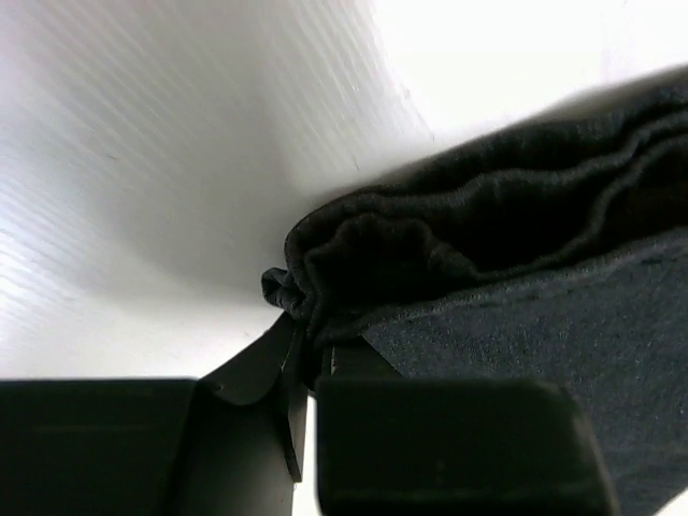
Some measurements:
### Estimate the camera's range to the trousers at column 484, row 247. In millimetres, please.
131 millimetres.

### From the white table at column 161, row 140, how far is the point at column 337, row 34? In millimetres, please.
51 millimetres.

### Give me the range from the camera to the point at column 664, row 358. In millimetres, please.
162 millimetres.

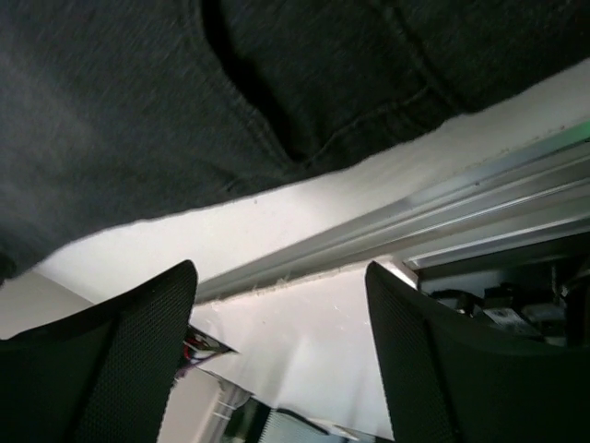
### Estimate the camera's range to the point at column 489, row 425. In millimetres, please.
60 millimetres.

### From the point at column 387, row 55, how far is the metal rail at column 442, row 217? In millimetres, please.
104 millimetres.

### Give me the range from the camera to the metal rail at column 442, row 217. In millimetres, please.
181 millimetres.

